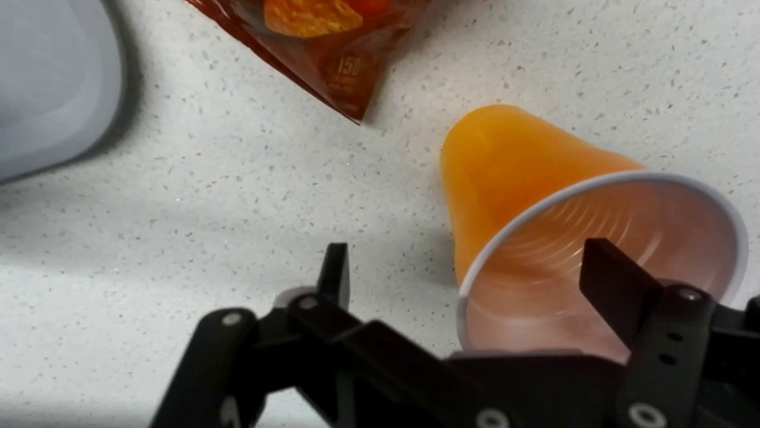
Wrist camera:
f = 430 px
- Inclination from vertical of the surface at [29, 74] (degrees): 89
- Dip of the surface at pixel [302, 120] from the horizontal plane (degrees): 0
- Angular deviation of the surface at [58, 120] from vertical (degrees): 43
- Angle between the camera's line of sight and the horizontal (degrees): 59
